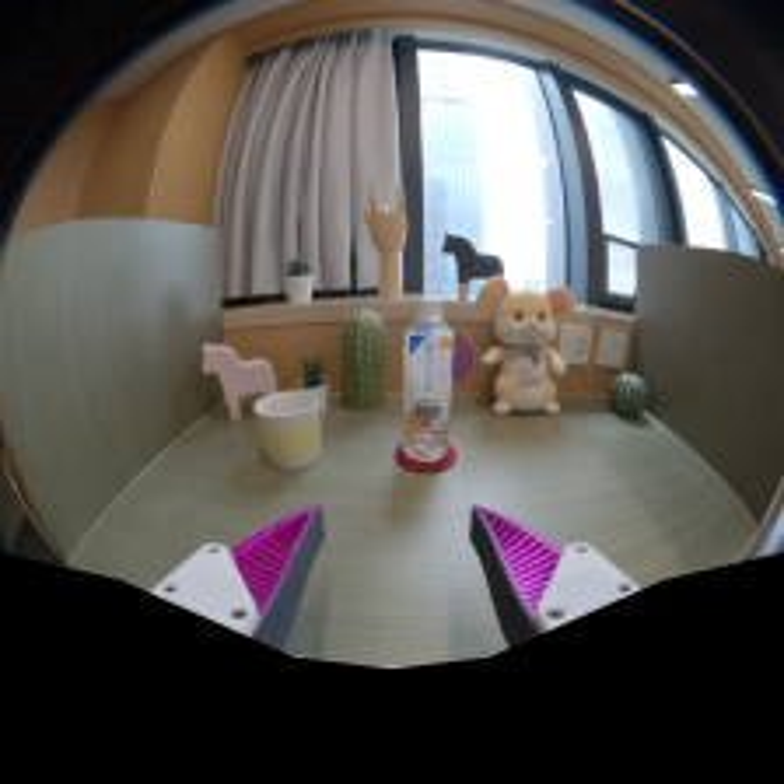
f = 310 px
Prompt: Tell me how long the bottle is, end to end. Report lengths in millimetres.
Response: 205

Prompt: Looking at the picture, what's the actual width of the bottle in millimetres?
Response: 56

